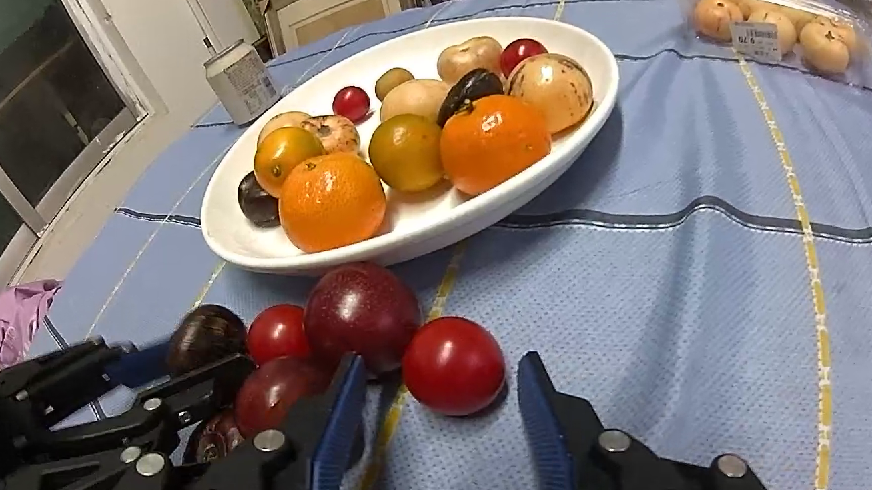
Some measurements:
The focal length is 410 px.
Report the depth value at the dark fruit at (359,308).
12.6 centimeters

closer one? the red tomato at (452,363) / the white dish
The red tomato

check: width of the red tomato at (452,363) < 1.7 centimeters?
No

